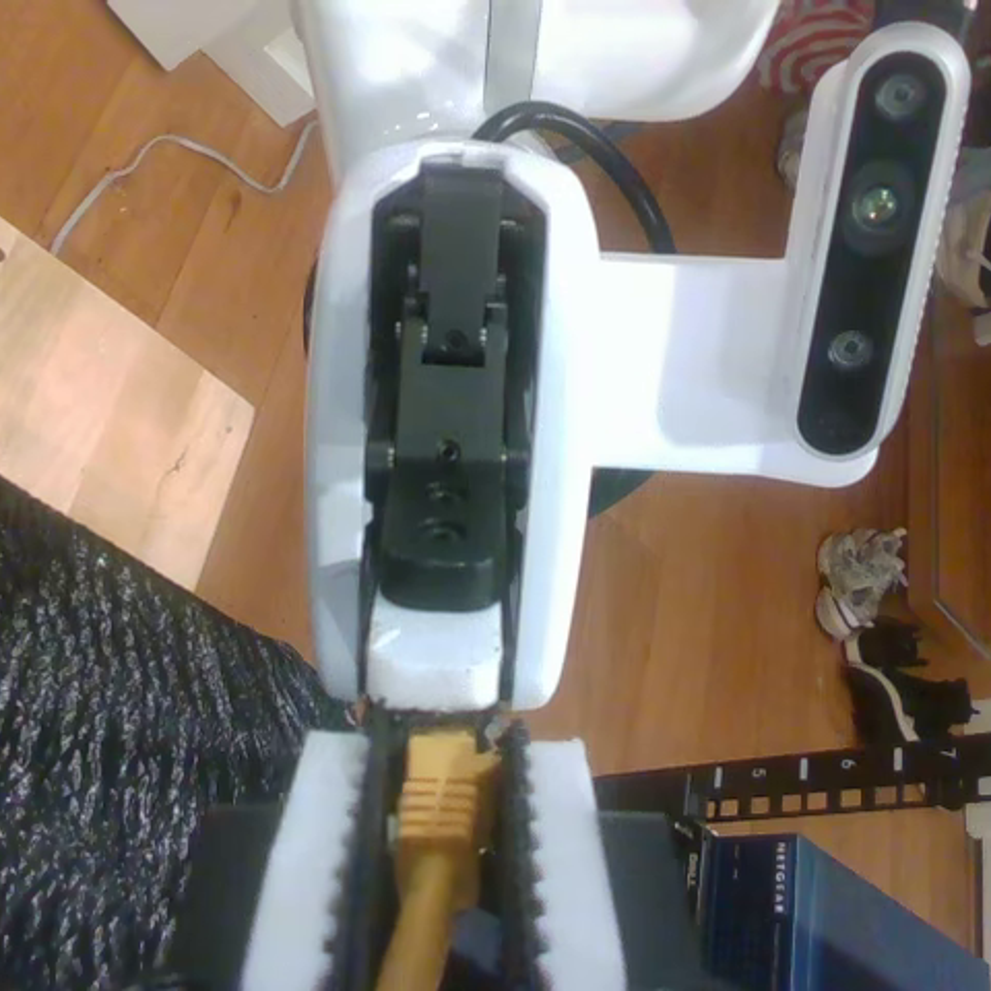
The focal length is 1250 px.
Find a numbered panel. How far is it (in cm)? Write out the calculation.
Location: (892, 779)
Opposite edges: (847, 751), (854, 813)
Apparent size = sqrt((854 - 847)^2 + (813 - 751)^2) = 62 px
Actual size: about 2.7 cm
Depth = focal length * actual size / apparent size = 1250 * 2.7 / 62 = 54.4 cm
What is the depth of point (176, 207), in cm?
190.5
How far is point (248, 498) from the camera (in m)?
1.874
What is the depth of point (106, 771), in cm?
55.8
